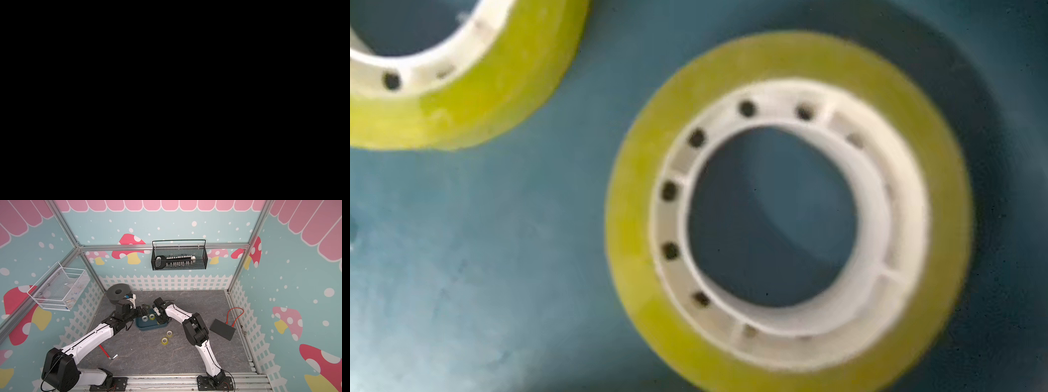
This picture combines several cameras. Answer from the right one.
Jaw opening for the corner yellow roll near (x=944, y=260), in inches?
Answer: Approx. 1.9in
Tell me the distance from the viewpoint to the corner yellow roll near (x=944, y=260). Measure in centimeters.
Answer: Approx. 8.9cm
